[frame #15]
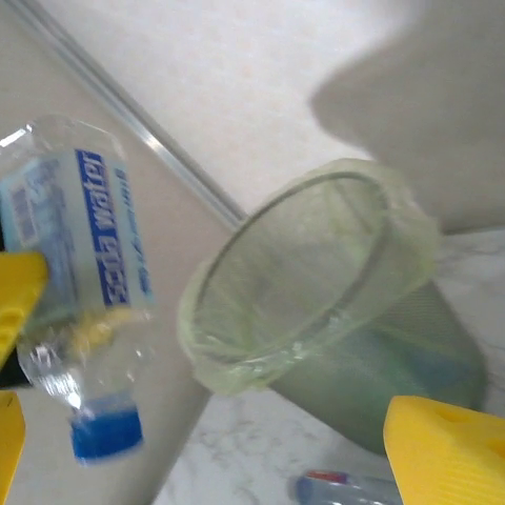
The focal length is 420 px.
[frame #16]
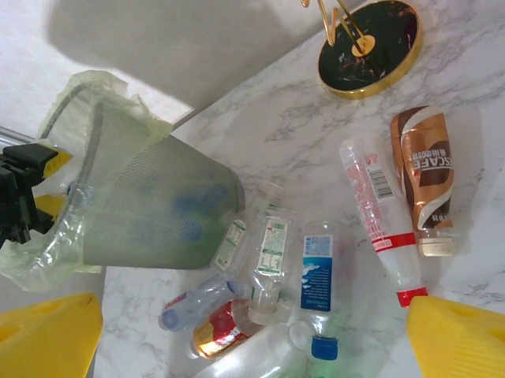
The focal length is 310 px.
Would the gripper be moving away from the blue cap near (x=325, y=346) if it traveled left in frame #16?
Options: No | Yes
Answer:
Yes
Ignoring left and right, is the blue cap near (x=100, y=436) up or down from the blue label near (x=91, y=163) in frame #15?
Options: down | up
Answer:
down
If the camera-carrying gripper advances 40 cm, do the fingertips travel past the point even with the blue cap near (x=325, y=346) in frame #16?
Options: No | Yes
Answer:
Yes
